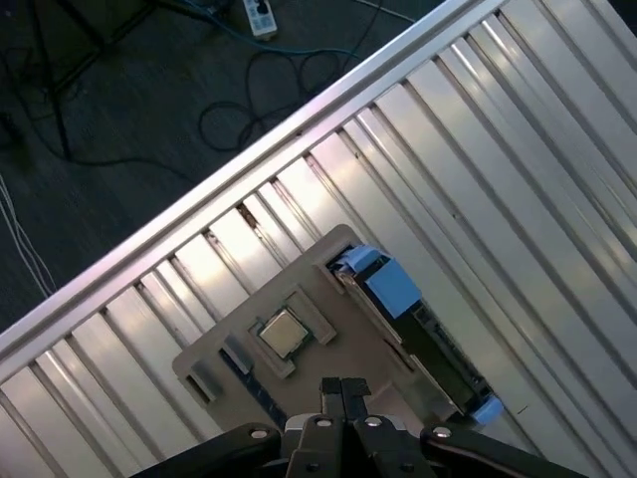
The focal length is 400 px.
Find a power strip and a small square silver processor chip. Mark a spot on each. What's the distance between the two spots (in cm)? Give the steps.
Power strip: pixel (264, 24), depth ≈ 121.7 cm
Small square silver processor chip: pixel (284, 333), depth ≈ 34.9 cm
Difference across the image ≈ 77.5 cm
Depth difference = 121.7 − 34.9 = 86.8 cm
Straight-line distance = √(difference across the image² + depth difference²) = √(77.5² + 86.8²) = 116.4 cm
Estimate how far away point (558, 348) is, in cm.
37.9
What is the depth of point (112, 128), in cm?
120.5
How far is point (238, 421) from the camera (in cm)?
35.6
